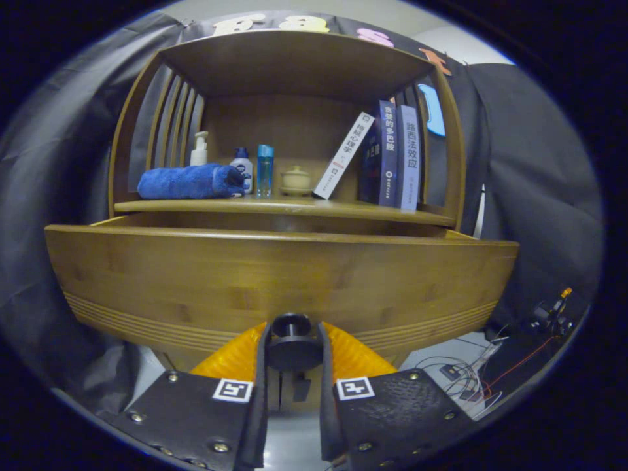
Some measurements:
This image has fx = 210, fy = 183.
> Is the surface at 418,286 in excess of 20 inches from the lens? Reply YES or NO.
NO
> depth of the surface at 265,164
41 centimetres
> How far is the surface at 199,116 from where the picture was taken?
42 centimetres
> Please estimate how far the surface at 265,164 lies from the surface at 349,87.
36 centimetres
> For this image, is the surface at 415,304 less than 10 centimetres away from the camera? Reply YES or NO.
NO
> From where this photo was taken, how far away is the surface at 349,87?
45 centimetres
